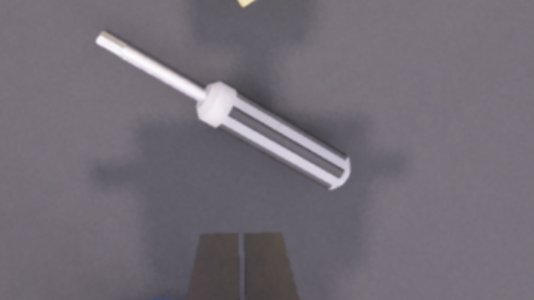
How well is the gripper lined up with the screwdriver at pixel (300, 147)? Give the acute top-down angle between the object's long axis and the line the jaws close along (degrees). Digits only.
35
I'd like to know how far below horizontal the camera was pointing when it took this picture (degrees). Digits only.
59
